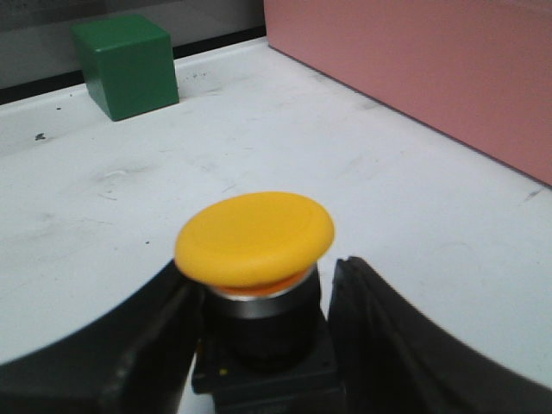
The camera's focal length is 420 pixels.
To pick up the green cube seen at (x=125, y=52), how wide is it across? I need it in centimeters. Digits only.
6.2
